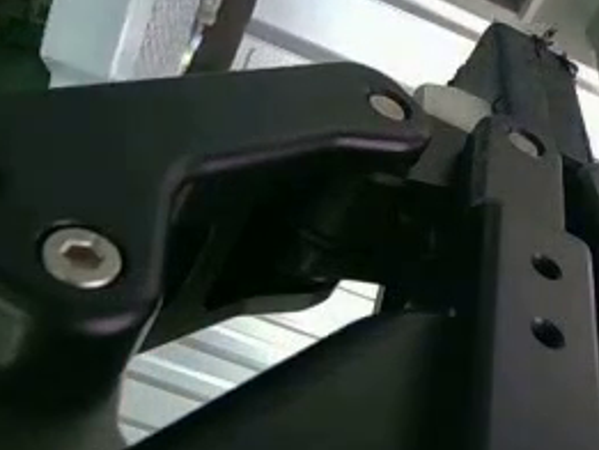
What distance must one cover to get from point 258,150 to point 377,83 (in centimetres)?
2.6

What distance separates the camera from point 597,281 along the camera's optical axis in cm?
10.8

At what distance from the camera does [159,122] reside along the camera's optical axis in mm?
94

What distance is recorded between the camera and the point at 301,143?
3.95 inches

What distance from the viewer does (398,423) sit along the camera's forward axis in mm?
78

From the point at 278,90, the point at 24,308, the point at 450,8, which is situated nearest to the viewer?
the point at 24,308

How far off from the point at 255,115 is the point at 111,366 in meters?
0.04

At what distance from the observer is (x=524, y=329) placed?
8.2 centimetres

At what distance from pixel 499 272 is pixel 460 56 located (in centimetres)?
30.7

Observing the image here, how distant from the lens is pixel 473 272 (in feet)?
0.30

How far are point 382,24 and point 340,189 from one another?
28.4cm

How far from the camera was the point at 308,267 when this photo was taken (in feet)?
0.36

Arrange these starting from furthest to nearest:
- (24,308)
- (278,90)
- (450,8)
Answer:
1. (450,8)
2. (278,90)
3. (24,308)

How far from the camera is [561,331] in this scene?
8.4 centimetres

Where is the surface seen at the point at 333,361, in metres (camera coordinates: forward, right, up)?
(0.082, 0.003, -0.012)

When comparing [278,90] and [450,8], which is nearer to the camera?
[278,90]

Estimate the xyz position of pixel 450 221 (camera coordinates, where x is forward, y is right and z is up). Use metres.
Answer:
(0.107, 0.018, 0.000)

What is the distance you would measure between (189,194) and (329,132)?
2.0 cm

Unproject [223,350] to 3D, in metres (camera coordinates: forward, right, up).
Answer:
(0.501, -0.038, -0.065)

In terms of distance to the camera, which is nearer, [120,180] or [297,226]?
[120,180]

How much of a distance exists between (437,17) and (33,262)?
32.1 centimetres

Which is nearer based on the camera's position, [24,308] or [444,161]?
[24,308]

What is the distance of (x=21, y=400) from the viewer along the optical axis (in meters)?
0.08
